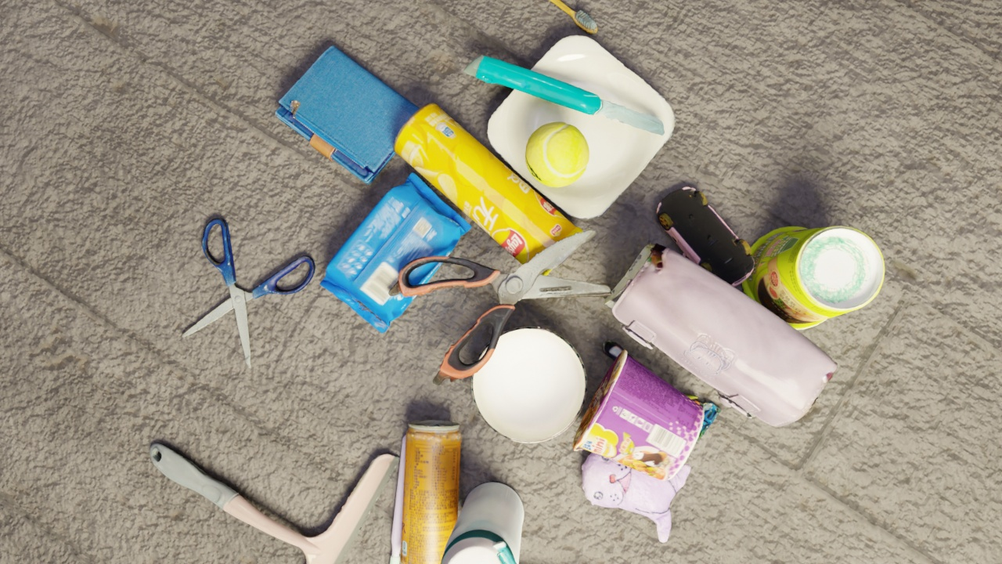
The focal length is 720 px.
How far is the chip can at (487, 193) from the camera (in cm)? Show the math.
Edges: (407, 120), (550, 245)
Actual size parallel to the image plane ≈ 20.2 cm
Size in the image = √((550 - 407)² + (245 - 120)²) = 190 px
Distance = focal length × actual size / size in the image = 720 × 20.2 / 190 = 76.5 cm
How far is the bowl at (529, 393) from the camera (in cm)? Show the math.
Edges: (529, 327), (529, 443)
Actual size parallel to the image plane ≈ 12.1 cm
Size in the image = 443 - 327 = 116 px
Distance = focal length × actual size / size in the image = 720 × 12.1 / 116 = 75.1 cm
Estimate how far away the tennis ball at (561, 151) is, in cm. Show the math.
Edges: (557, 122), (557, 187)
Actual size parallel to the image plane ≈ 6.7 cm
Size in the image = 187 - 122 = 65 px
Distance = focal length × actual size / size in the image = 720 × 6.7 / 65 = 74.2 cm
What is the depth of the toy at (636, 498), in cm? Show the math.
Edges: (581, 466), (674, 497)
Actual size parallel to the image plane ≈ 10.2 cm
Size in the image = √((674 - 581)² + (497 - 466)²) = 98 px
Distance = focal length × actual size / size in the image = 720 × 10.2 / 98 = 74.9 cm
